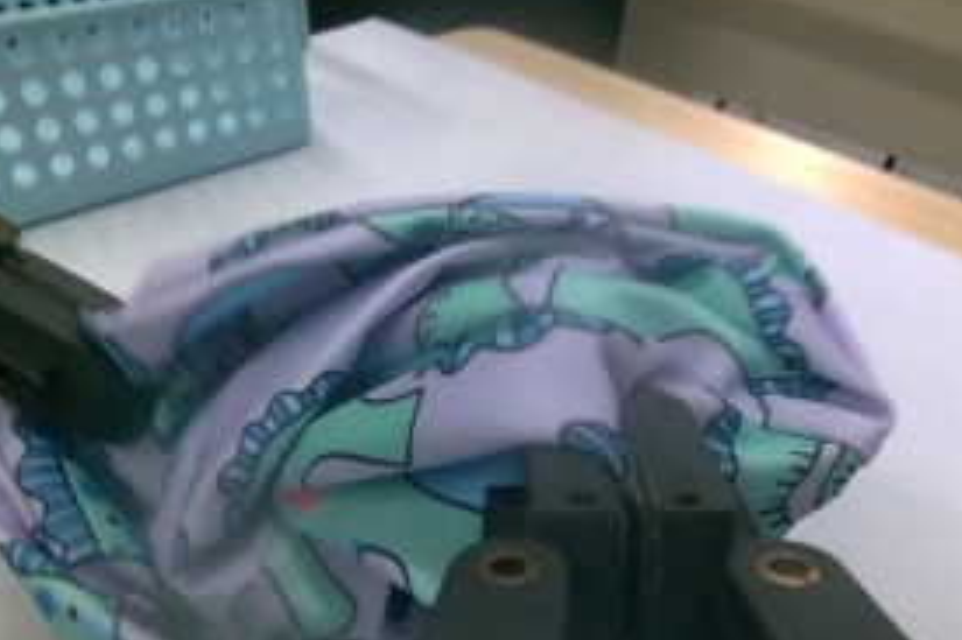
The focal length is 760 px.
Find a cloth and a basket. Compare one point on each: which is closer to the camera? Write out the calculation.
Cloth: pixel (386, 340), depth ≈ 11.6 cm
Basket: pixel (113, 85), depth ≈ 31.7 cm
Compare the depths: 11.6 < 31.7
Closer to the camera: cloth
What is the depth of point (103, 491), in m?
0.158
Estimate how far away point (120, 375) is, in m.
0.148
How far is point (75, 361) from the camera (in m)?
0.146
